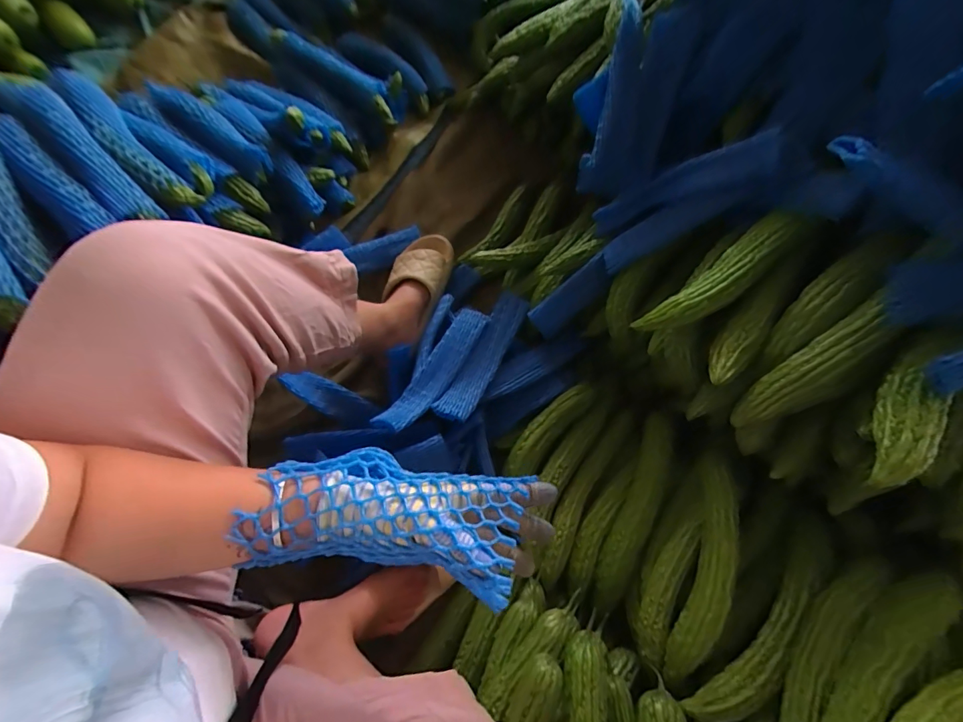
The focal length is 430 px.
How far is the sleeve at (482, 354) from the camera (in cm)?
64.9
